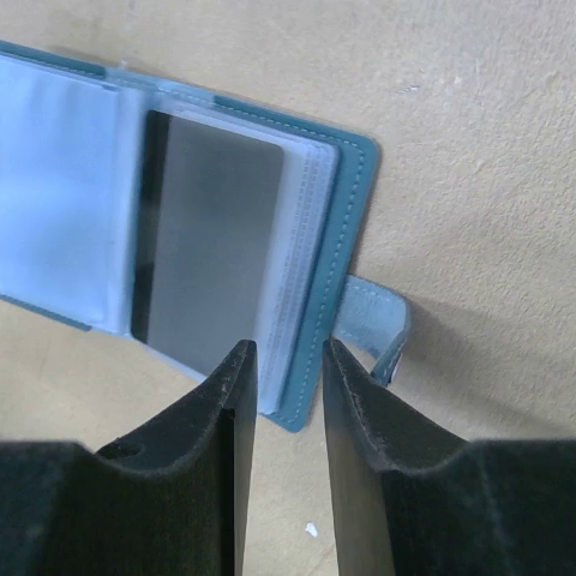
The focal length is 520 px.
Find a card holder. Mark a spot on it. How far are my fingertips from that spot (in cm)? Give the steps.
Where the fingertips would meet: pixel (288, 350), depth ≈ 15.0 cm
Card holder: pixel (169, 198), depth ≈ 17.3 cm
Forward = object depth - fingertip depth = 17.3 - 15.0 = 2.3 cm
Right of the fingertips ≈ -4.0 cm
Down from the fingertips ≈ -4.8 cm
Straight-line distance = sqrt(forward^2 + right^2 + down^2) = sqrt(2.3^2 + (-4.0)^2 + (-4.8)^2) = 6.7 cm
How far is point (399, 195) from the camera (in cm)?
14.6
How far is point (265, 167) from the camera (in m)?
0.153
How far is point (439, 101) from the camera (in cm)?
13.3
